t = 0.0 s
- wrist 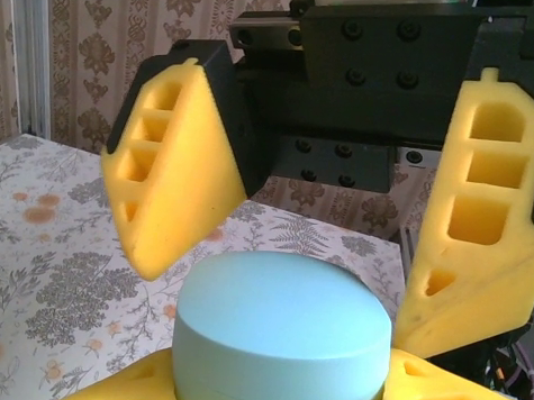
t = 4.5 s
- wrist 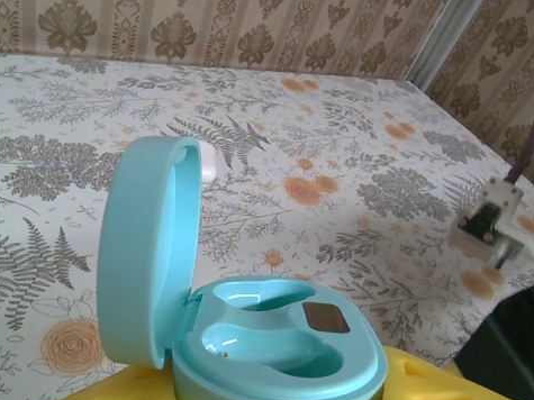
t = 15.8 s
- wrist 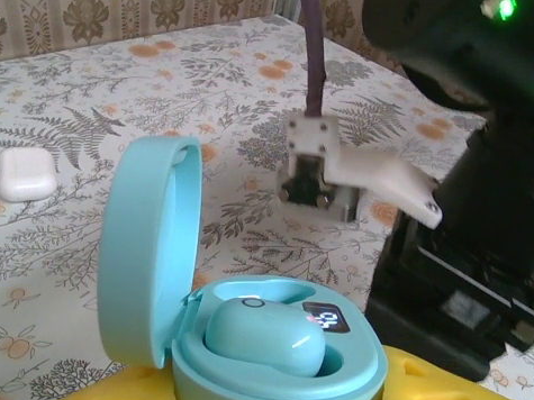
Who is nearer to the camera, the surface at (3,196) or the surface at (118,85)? The surface at (3,196) is in front.
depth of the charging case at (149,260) Around 5.8 centimeters.
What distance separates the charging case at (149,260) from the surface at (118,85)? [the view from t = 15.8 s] My estimate is 52.0 centimeters.
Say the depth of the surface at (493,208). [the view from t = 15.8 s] Its depth is about 17.3 centimeters.
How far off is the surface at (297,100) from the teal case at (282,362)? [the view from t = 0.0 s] They're about 11.3 centimeters apart.
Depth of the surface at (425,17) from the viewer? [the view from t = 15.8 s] Maybe 12.0 centimeters.
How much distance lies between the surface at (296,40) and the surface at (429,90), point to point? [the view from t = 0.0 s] About 4.8 centimeters.
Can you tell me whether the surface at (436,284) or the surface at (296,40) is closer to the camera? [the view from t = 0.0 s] Should be the surface at (436,284).
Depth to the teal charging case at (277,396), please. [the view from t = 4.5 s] About 6.3 centimeters from the camera.
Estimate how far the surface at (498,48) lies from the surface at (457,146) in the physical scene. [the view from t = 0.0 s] 2.8 centimeters
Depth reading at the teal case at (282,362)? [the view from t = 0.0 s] Roughly 6.2 centimeters from the viewpoint.
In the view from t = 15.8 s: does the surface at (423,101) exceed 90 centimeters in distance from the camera No
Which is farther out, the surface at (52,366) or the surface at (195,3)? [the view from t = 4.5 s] It would be the surface at (195,3).
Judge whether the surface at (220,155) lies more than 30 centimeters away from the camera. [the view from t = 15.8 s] Yes
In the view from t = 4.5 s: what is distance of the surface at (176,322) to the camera Close to 8.7 centimeters.
